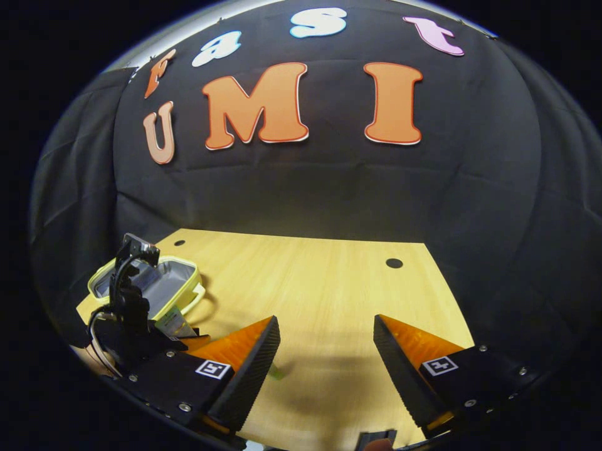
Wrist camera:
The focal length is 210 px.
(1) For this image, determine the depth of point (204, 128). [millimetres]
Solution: Its depth is about 579 millimetres.
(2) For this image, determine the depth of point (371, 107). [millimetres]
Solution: Its depth is about 448 millimetres.
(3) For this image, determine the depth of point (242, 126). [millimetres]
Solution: Its depth is about 552 millimetres.
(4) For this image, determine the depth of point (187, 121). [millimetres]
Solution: Its depth is about 573 millimetres.
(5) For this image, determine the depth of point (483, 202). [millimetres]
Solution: Its depth is about 482 millimetres.
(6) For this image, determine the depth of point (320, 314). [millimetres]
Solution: Its depth is about 394 millimetres.
